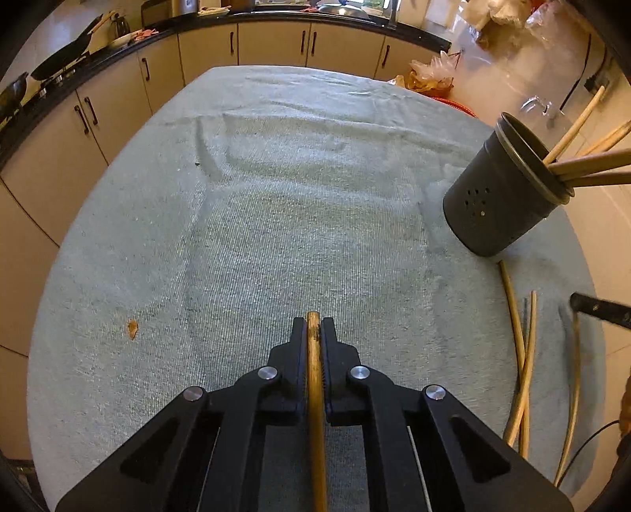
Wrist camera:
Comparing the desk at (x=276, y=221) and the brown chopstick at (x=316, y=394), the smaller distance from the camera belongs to the brown chopstick.
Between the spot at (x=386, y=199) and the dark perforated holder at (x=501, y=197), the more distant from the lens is the spot at (x=386, y=199).
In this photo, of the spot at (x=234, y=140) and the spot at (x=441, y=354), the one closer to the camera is the spot at (x=441, y=354).
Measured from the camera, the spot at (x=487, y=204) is 13.9cm away.
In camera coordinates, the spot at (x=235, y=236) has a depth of 14.9cm.
